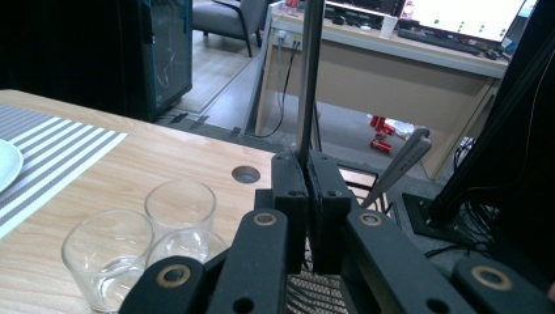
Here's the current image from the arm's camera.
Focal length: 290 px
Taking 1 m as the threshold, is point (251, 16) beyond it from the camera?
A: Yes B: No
A
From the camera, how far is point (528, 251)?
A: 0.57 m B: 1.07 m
B
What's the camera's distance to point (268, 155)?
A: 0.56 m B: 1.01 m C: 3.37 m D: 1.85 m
A
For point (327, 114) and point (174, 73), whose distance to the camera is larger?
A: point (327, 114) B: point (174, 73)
A
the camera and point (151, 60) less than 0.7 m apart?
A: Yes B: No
B
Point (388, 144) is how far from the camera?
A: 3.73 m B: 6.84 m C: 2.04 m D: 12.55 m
C
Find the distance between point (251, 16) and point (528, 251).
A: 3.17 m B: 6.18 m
A
